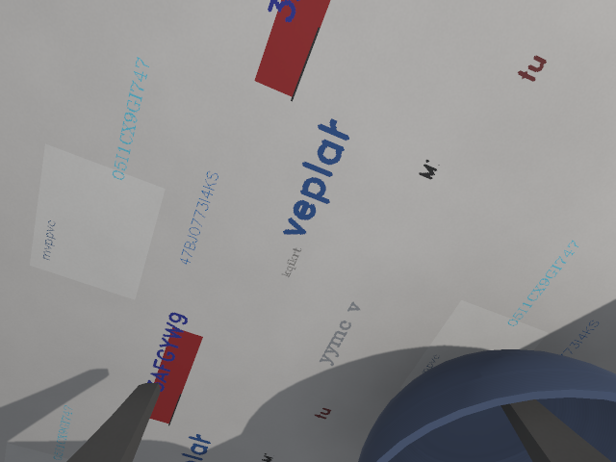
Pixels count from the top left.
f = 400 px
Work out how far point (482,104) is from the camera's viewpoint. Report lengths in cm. Roughly 12 cm from the viewpoint.
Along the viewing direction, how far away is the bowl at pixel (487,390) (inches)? It's 5 in away.
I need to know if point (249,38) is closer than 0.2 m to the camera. yep
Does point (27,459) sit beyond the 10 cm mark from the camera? yep
